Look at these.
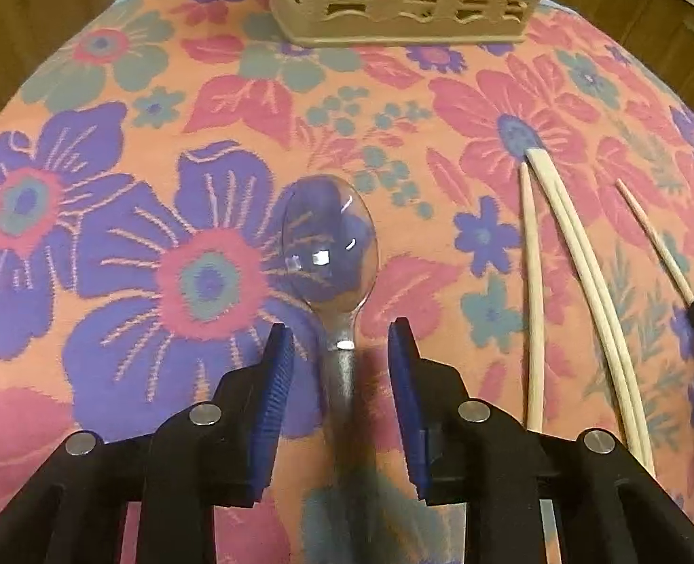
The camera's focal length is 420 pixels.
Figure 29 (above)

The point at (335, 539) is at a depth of 0.113 m.
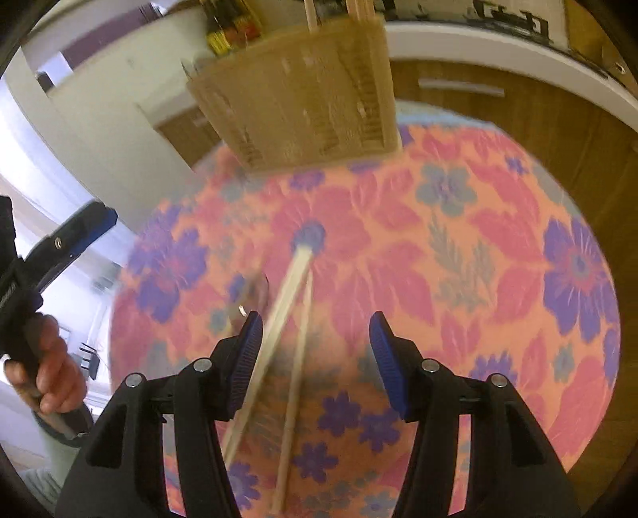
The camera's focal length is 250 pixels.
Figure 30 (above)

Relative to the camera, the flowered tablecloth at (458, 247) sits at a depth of 0.168 m.
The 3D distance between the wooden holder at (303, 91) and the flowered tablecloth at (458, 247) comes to 0.179 m.
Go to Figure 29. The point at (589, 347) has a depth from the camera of 0.156 m.
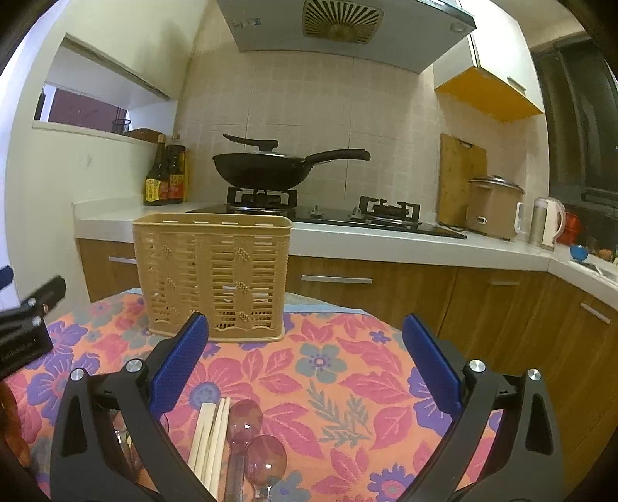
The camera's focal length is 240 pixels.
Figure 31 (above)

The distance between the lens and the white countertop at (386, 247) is 0.446 m.
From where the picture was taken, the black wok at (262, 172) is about 0.609 m away.
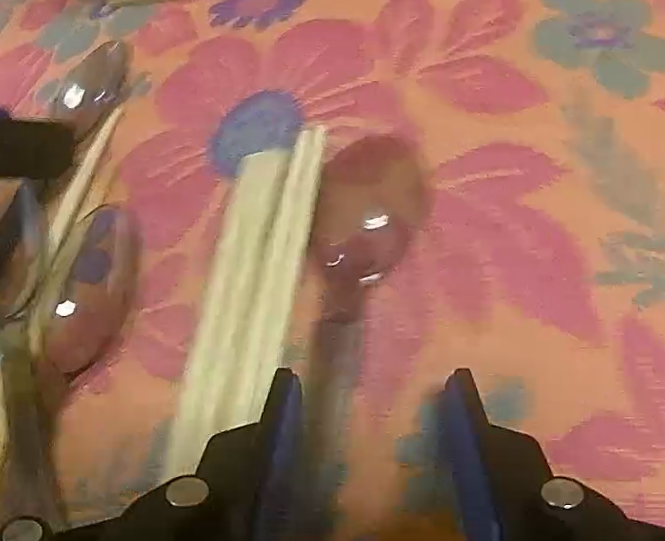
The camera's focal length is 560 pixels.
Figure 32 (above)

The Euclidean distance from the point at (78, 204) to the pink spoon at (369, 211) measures 0.099 m.
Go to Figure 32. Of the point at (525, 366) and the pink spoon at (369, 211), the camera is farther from the pink spoon at (369, 211).
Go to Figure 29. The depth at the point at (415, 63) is 0.216 m.
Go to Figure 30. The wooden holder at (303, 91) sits 0.171 m from the camera.
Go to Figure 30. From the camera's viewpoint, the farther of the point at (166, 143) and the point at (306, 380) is the point at (166, 143).
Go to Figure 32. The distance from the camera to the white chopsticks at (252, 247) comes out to 0.151 m.
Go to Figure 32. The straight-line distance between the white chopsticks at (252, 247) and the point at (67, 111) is 0.101 m.
